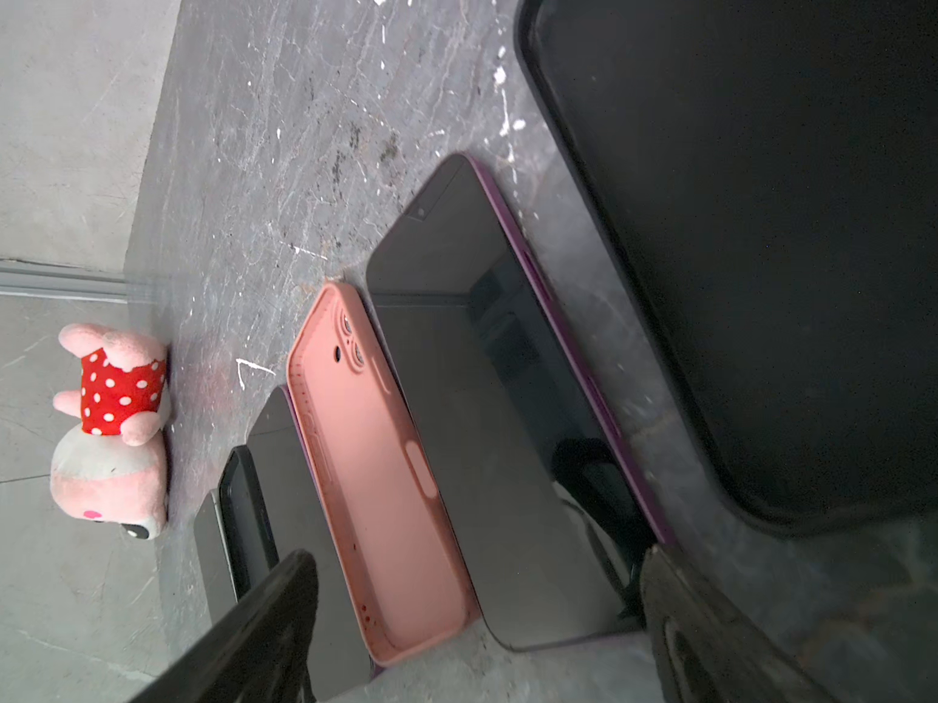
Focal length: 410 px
How far from the tips of my gripper is the pink silicone case at pixel (x=376, y=454) in millimetres? Roughly is fine. Number only.
106
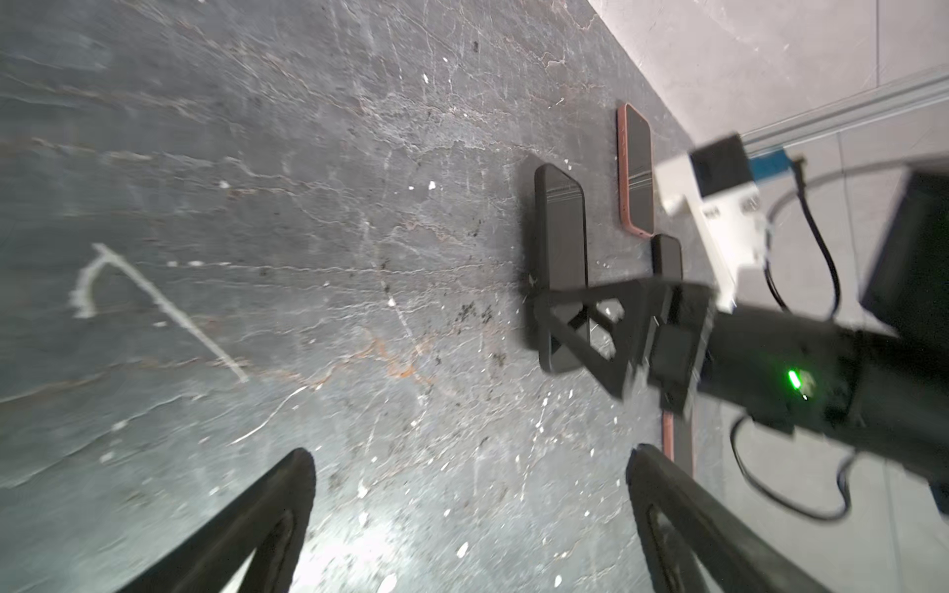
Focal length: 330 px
How far from the tips of my gripper is the phone at pixel (x=559, y=246) in millimetres? Roughly is fine. Number only.
200
